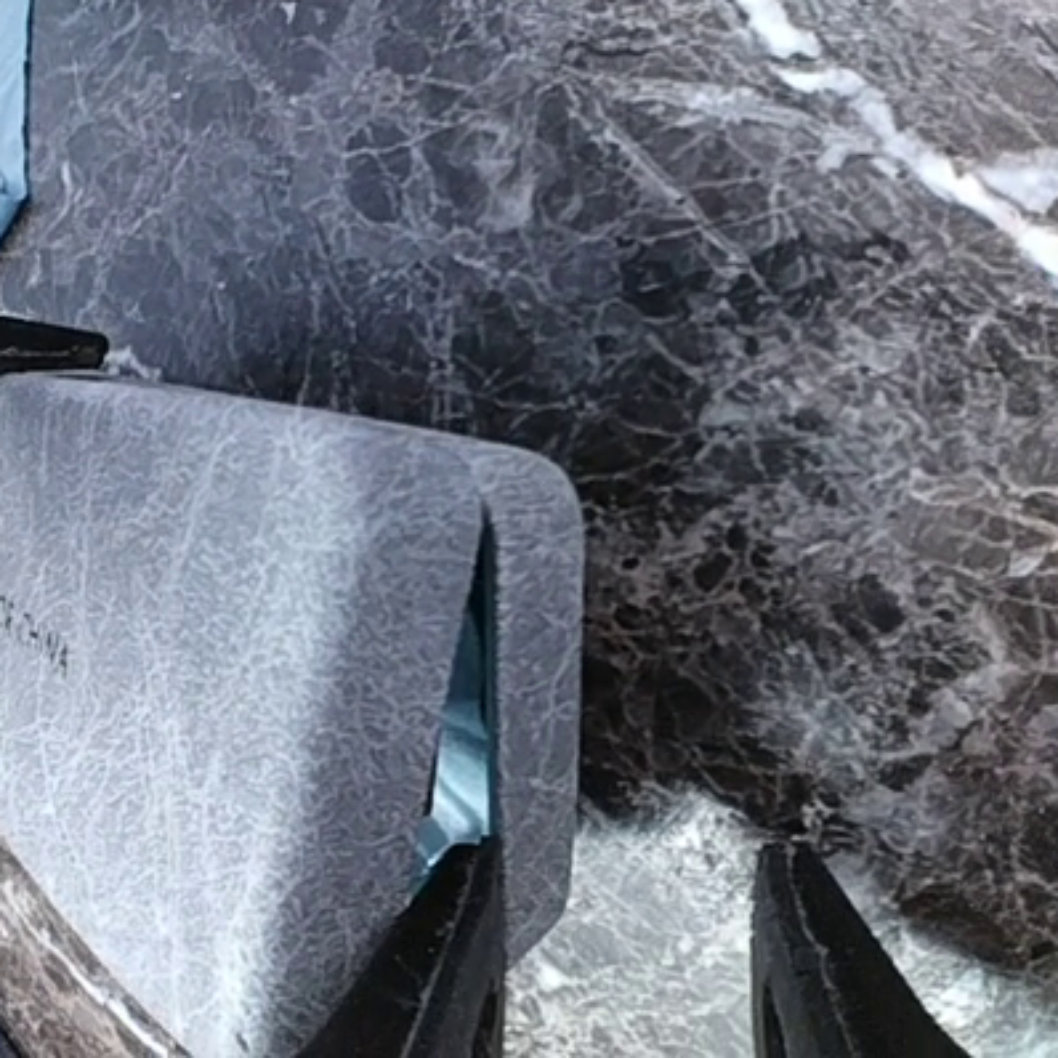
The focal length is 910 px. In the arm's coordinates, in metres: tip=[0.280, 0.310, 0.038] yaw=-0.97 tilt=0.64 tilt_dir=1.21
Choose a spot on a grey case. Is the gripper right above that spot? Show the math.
Grey case: at (176, 604)
Going straight down, the gripper lands at: (709, 808)
Gap right in the picture ≈ -0.034 m
Gap up in the picture ≈ 0.034 m
Picture right, in the arm's axes = (cos(yaw), sin(yaw)) = (cos(-0.97), sin(-0.97)) = (0.565, -0.825)
Picture up, in the arm's axes = (-sin(yaw), cos(yaw)) = (0.825, 0.565)
Move = gap right × picture right + gap up × picture up = -0.034 × (0.565, -0.825) + 0.034 × (0.825, 0.565) = (0.009, 0.047) m
New position = tip + move = (0.280, 0.310) + (0.009, 0.047) = (0.289, 0.357) m
Length of the move = √(0.009² + 0.047²) = 0.048 m
Lined up (within 0.02 m)? 0.048 ≥ 0.02, so no
